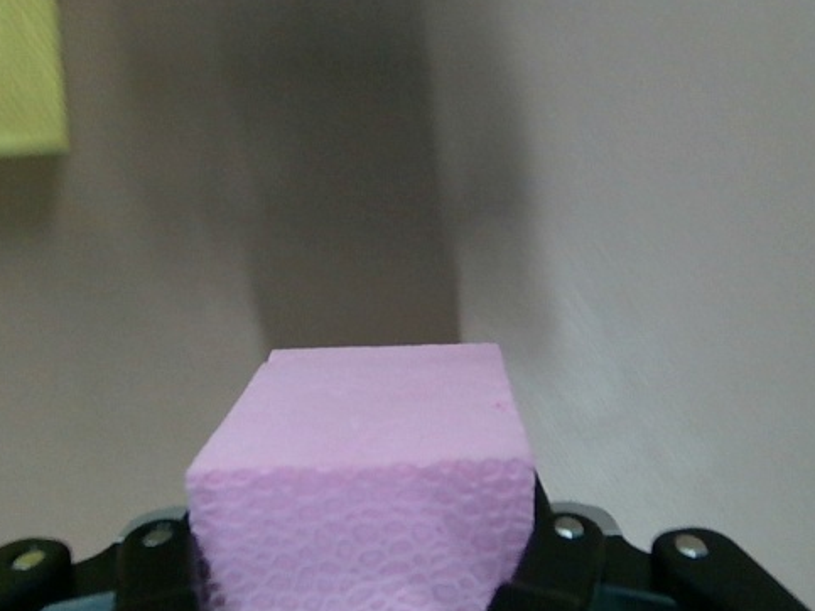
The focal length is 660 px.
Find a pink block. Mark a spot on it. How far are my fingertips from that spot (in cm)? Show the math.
Where the fingertips would meet: at (381, 463), depth ~ 16.4 cm
Pink block: at (361, 488), depth ~ 10.7 cm
Forward = object depth - fingertip depth = 10.7 - 16.4 = -5.7 cm
Right of the fingertips ~ 0.1 cm
Down from the fingertips ~ -1.7 cm
Distance = sqrt(forward**2 + right**2 + down**2) = sqrt((-5.7)**2 + 0.1**2 + (-1.7)**2) = 5.9 cm
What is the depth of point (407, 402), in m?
0.13
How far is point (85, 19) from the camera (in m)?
0.23
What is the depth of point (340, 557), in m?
0.11
